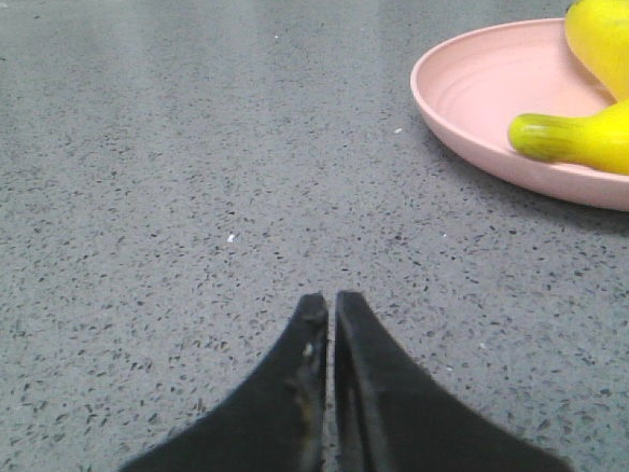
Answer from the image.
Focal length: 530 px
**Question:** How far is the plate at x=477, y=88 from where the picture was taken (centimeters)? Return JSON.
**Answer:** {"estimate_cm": 30.7}

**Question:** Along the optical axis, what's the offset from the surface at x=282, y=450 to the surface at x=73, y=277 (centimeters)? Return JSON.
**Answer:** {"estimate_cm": 15.0}

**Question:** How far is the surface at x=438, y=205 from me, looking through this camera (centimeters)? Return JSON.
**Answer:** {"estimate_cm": 22.9}

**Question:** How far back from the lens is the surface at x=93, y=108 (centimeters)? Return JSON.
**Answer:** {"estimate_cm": 34.1}

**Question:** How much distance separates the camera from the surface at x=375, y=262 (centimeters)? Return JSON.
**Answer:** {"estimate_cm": 20.2}

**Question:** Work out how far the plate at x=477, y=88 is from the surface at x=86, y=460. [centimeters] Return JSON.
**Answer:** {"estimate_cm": 26.7}

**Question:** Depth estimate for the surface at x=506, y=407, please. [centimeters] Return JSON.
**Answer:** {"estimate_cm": 15.0}

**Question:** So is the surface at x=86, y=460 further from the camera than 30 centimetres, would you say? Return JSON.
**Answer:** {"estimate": false}

